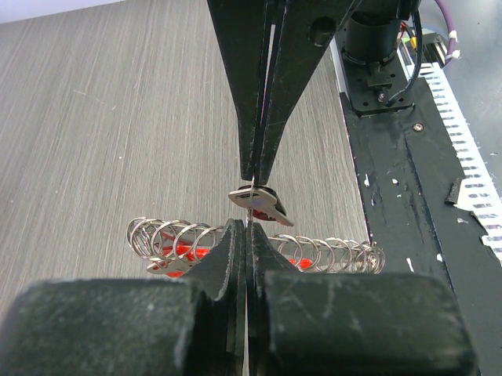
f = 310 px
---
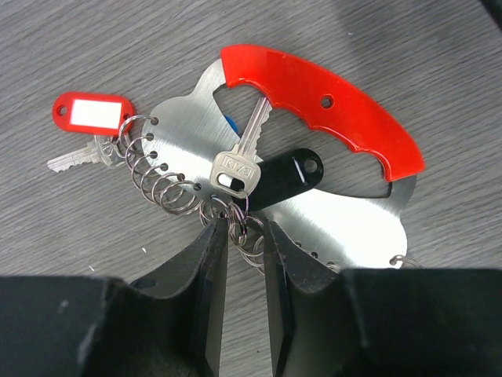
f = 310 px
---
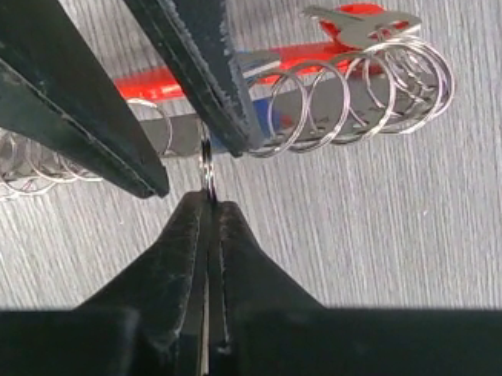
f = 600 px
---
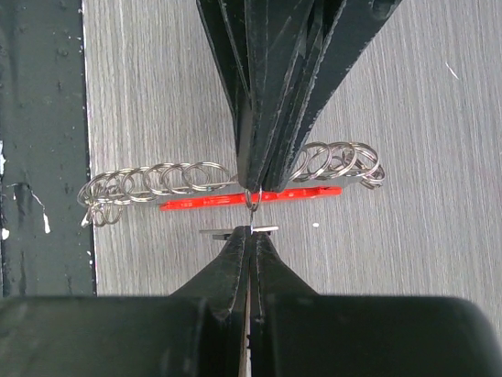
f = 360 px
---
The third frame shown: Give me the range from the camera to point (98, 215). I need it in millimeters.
around 261mm
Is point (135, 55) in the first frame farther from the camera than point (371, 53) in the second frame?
yes
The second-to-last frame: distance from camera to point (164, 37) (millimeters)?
around 83mm
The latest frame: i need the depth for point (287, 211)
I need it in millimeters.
around 324mm
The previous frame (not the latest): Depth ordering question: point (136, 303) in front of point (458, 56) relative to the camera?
yes
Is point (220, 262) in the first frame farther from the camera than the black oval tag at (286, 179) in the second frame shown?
no
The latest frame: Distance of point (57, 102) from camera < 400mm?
yes
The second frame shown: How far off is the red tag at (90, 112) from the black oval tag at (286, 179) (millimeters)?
around 111mm
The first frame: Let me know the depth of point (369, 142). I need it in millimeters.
around 349mm
